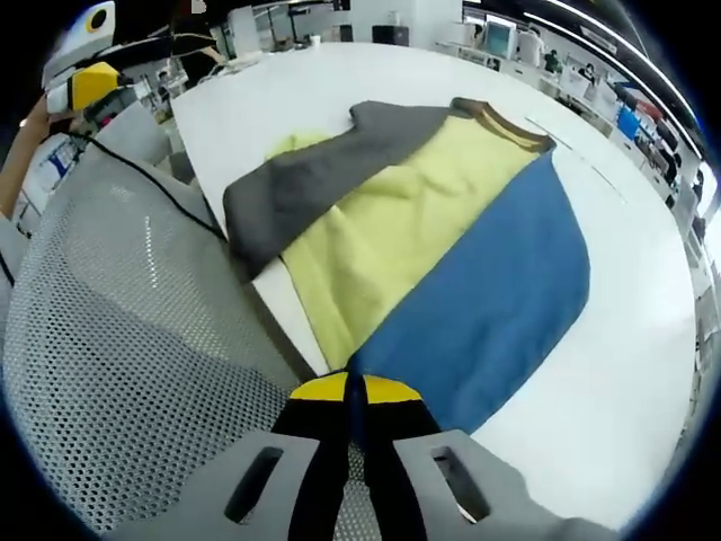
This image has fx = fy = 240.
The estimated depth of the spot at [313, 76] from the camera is 0.475 meters.
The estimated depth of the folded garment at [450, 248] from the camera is 0.155 meters.
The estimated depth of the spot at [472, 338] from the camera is 0.130 meters.
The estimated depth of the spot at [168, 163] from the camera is 0.994 meters.
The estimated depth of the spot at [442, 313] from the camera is 0.133 meters.
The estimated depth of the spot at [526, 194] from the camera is 0.190 meters.
